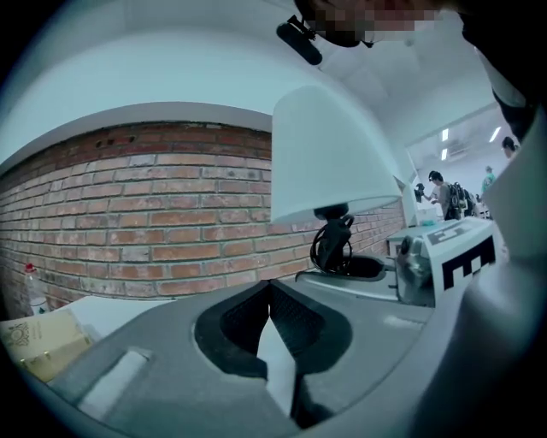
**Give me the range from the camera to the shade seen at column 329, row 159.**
Close to 10.2 cm.

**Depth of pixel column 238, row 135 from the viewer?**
54.3 cm, roughly.

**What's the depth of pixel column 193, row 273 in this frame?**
I'd say 38.1 cm.

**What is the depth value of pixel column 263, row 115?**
Close to 46.5 cm.

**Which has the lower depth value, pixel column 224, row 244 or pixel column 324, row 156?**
Pixel column 324, row 156 is in front.

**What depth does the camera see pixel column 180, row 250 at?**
37.7 cm, roughly.

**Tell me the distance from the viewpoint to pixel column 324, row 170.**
Estimated at 10.4 cm.

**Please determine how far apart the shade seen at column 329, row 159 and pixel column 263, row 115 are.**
Roughly 53.3 cm in a straight line.

